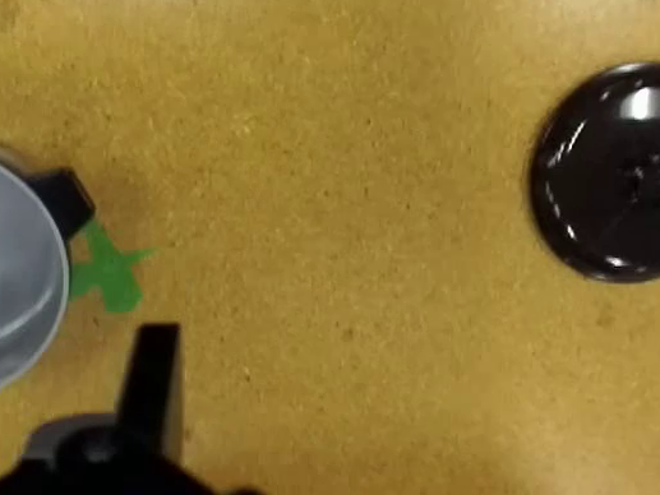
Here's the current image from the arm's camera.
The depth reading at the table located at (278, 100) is forty-nine centimetres.
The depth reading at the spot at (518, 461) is fifty-seven centimetres.
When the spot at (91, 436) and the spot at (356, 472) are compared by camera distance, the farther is the spot at (356, 472).
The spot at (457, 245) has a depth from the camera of fifty-three centimetres.
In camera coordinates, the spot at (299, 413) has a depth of fifty-three centimetres.
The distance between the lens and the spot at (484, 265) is fifty-three centimetres.
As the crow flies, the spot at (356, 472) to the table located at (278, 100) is twenty-two centimetres.
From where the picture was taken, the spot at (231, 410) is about fifty-three centimetres away.
